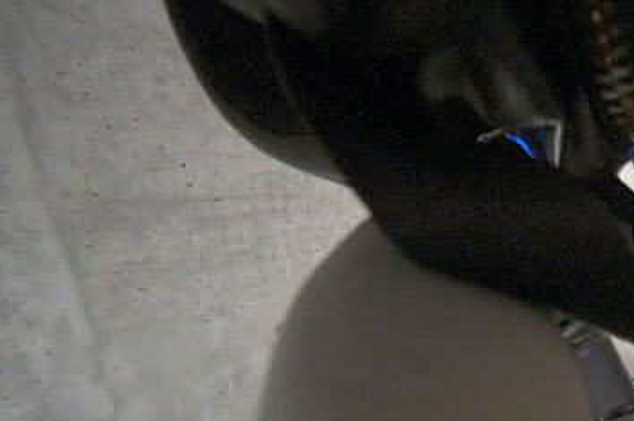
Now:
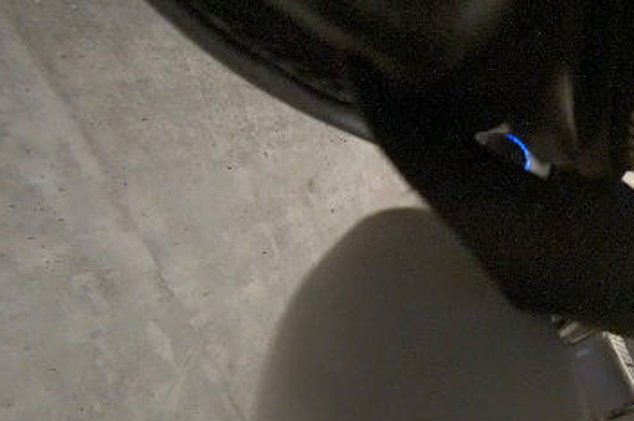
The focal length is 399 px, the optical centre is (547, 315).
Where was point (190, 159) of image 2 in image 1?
[173, 317]
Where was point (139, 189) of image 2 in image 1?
[119, 347]
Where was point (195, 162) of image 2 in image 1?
[177, 319]
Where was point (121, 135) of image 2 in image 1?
[117, 303]
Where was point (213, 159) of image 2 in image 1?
[194, 315]
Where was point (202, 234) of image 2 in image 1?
[166, 381]
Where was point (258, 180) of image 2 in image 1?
[230, 329]
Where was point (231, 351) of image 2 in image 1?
out of view
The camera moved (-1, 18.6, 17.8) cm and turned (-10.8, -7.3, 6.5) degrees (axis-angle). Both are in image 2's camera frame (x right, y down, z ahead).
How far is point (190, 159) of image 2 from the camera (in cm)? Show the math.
In image 1: (173, 317)
Lens distortion: small, but non-square pixels can throw off triangulation
Estimated depth ≈ 73.7 cm
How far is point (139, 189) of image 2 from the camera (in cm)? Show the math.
In image 1: (119, 347)
Lens distortion: small, but non-square pixels can throw off triangulation
Estimated depth ≈ 68.0 cm
